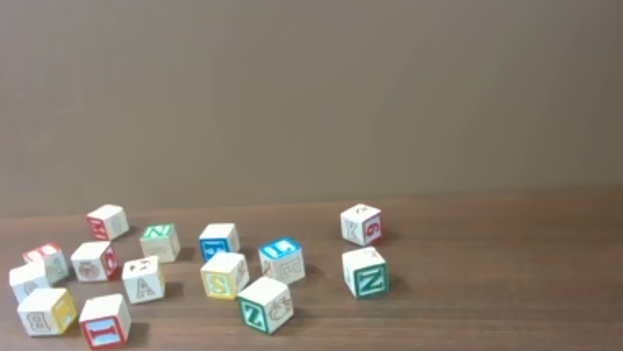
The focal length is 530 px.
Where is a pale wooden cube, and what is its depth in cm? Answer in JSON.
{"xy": [223, 273], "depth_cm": 46.2}
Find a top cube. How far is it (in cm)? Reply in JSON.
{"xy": [363, 217], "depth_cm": 52.3}
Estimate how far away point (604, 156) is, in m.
0.59
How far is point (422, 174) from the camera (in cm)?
62.4
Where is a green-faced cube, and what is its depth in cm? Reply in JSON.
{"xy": [366, 274], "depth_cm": 44.6}
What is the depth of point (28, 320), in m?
0.45
